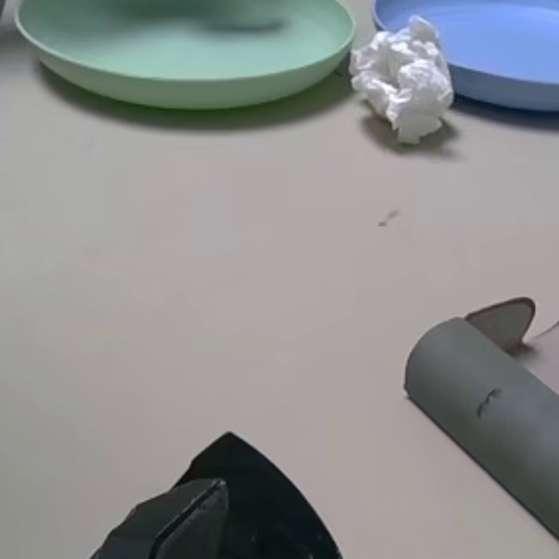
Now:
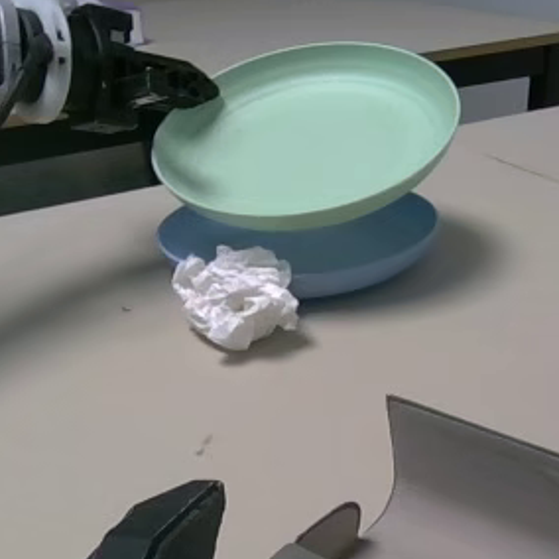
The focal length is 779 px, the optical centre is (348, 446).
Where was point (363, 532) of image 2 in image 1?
[529, 338]
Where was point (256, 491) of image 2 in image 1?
[430, 272]
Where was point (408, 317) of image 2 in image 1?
out of view
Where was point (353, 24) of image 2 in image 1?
out of view
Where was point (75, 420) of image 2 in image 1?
[265, 161]
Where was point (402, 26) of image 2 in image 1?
out of view
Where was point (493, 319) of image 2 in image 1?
out of view
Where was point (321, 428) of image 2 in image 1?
[510, 232]
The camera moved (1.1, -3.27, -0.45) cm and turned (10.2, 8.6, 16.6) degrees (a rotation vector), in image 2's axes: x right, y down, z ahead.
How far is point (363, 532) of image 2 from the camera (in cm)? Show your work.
In image 1: (529, 338)
Lens distortion: small
Without the rotation = (529, 338) rotated by (-10.2, -8.6, -16.6) degrees = (392, 448)
Shift in y = 448 - 532 = -84 px
Pixels from centre = 448 - 446 = 2 px
Depth = (focal length × move down - pixels from centre × move ahead) / shift = (779 × (-3.27) - 2 × (-0.45)) / (-84) = (-2547.33 - (-0.9)) / (-84) = -2546.43 / (-84) = 30.3 cm
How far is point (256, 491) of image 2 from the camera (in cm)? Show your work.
In image 1: (430, 272)
Lens distortion: small
Without the rotation = (430, 272) rotated by (-10.2, -8.6, -16.6) degrees = (281, 413)
Shift in y = 413 - 491 = -78 px
Pixels from centre = 413 - 446 = -33 px
Depth = (focal length × move down - pixels from centre × move ahead) / shift = (779 × (-3.27) - (-33) × (-0.45)) / (-78) = (-2547.33 - 14.85) / (-78) = -2562.18 / (-78) = 32.8 cm
